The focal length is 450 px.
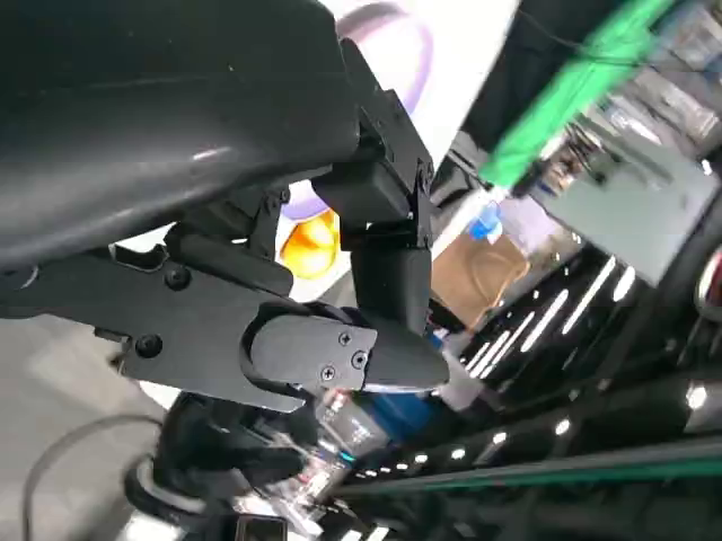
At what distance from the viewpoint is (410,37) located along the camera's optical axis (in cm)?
34.8

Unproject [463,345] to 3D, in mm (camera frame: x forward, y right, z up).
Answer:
(5743, 1239, -950)

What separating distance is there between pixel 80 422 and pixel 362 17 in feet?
7.321

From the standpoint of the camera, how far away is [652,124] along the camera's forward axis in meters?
4.402

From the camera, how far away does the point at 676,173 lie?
1315 millimetres

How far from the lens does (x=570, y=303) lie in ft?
17.128

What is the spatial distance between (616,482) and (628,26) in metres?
2.998

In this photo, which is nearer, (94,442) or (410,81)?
(410,81)

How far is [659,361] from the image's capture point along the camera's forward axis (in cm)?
337.3

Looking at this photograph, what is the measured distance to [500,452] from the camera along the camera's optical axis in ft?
14.674

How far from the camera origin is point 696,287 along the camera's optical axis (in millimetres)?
3570

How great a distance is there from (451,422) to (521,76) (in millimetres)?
5373

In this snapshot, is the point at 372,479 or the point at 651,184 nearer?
the point at 651,184

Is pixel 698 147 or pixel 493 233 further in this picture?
pixel 698 147

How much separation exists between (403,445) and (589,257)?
3.342m

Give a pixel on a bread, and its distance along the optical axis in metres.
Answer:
(311,242), 0.493 metres

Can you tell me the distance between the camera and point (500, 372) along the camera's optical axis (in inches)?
216.63

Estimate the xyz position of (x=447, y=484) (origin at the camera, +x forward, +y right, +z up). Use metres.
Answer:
(4.539, 0.824, -2.187)
